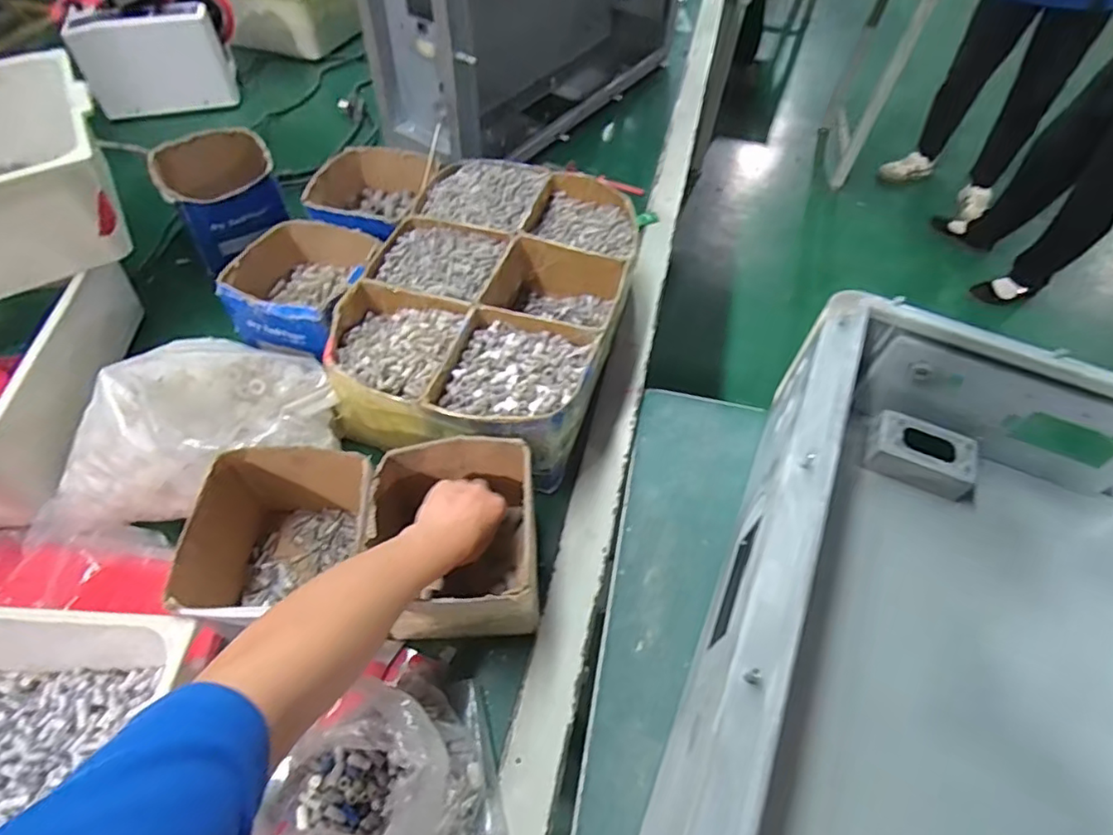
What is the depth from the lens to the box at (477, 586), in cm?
52.0
